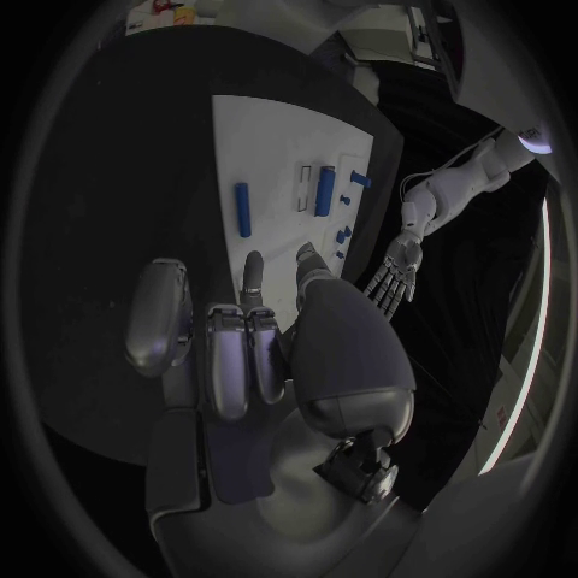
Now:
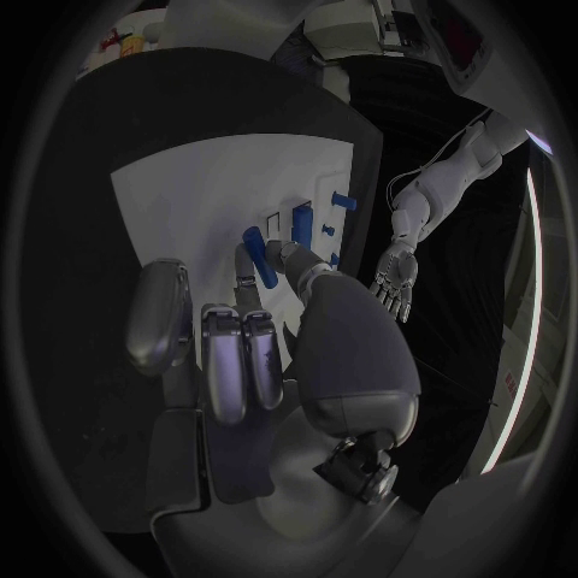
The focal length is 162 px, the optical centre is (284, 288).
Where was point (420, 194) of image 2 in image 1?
[429, 193]
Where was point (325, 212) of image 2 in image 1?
[344, 184]
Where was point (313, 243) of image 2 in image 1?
[331, 208]
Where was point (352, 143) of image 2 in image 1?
[372, 136]
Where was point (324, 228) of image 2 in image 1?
[342, 197]
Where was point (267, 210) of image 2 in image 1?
[302, 163]
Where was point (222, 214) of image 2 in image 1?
[272, 153]
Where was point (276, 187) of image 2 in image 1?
[310, 148]
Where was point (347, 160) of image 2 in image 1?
[367, 148]
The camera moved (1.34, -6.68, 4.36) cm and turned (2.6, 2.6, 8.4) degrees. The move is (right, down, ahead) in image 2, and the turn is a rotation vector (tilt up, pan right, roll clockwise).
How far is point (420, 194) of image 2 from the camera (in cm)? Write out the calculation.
Same point in image 1: (429, 193)
Lens distortion: too large to triangulate
Depth ≈ 30.2 cm
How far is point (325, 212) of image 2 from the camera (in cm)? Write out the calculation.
Same point in image 1: (344, 184)
Lens distortion: too large to triangulate
Depth ≈ 26.6 cm
